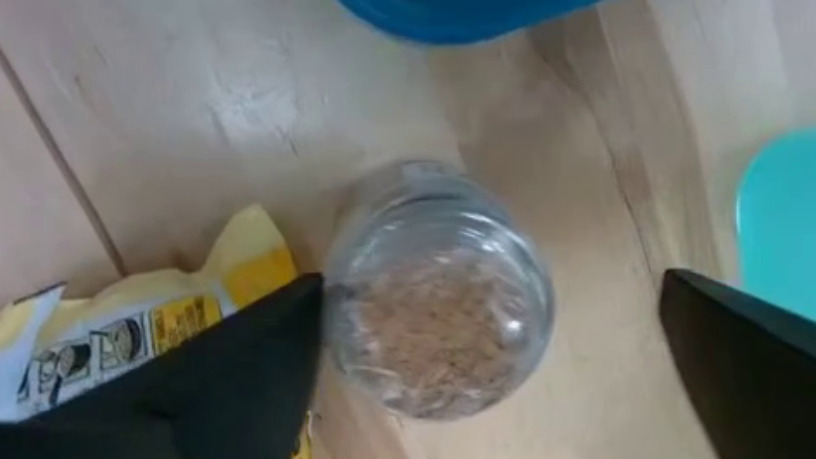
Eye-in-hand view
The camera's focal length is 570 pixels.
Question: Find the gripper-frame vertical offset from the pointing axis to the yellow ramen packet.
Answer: 0.5 in down.

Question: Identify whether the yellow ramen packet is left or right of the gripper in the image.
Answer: Left.

